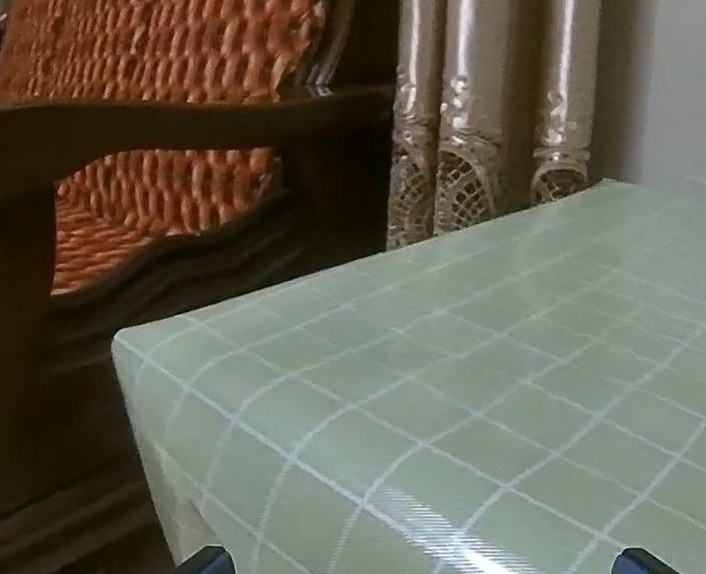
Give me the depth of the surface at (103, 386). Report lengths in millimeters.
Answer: 651 millimetres.
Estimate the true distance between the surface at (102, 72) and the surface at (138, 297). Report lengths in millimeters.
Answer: 748 millimetres.
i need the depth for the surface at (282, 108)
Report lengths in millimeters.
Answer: 702 millimetres.
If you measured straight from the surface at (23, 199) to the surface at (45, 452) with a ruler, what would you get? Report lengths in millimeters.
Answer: 249 millimetres.
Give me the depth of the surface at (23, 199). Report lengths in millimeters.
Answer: 561 millimetres.
